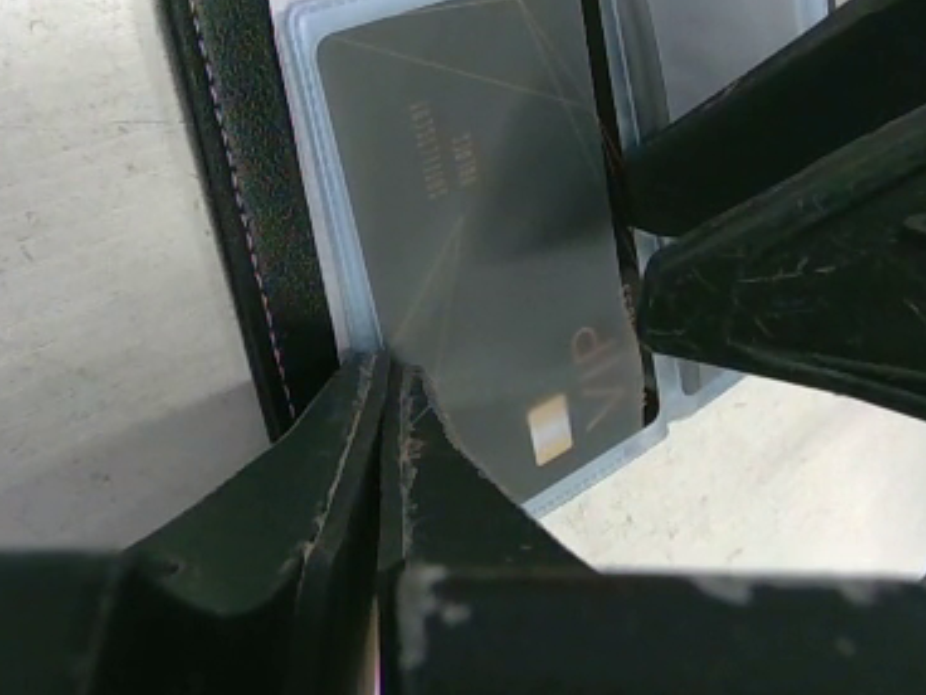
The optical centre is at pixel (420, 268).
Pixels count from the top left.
Query: Write the position of the dark credit card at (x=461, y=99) relative to the camera as x, y, z, in centimeters, using the axes x right, y down, z forward.
Result: [0.7, -2.7, 15.7]
